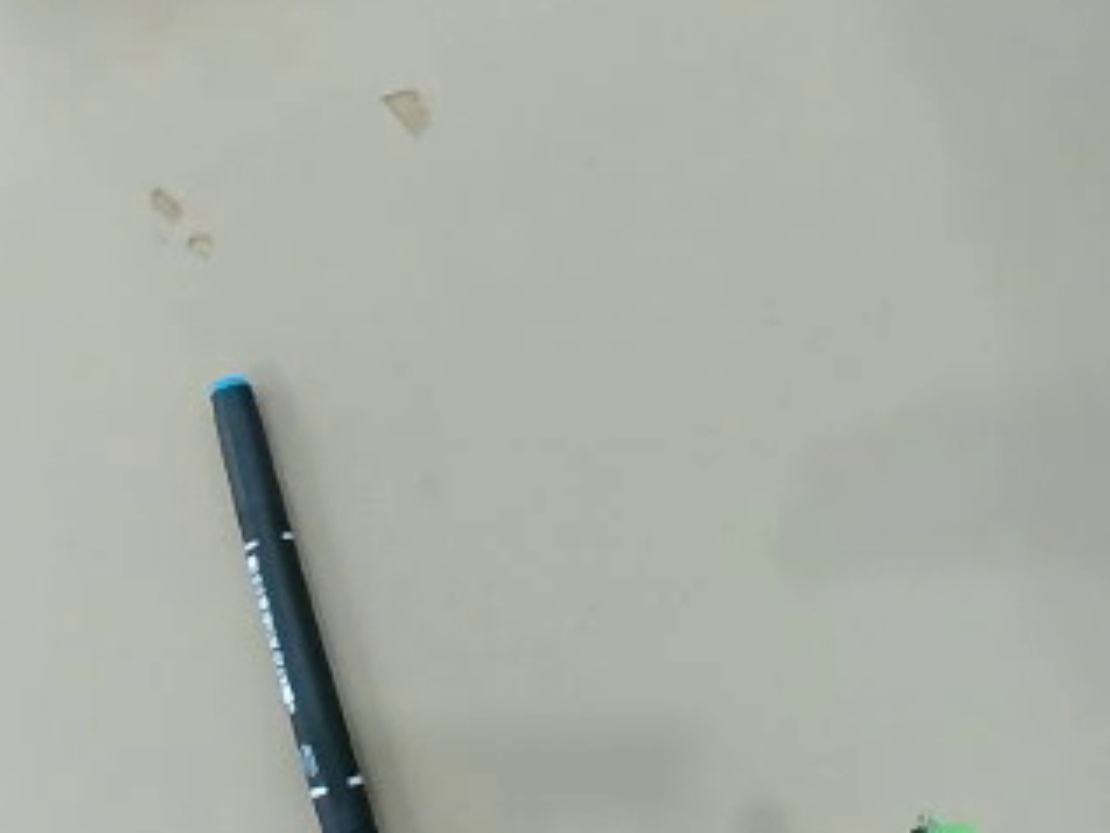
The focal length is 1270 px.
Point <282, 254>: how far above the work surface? It's 0.0 centimetres up.
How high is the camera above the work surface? It's 24.5 centimetres up.
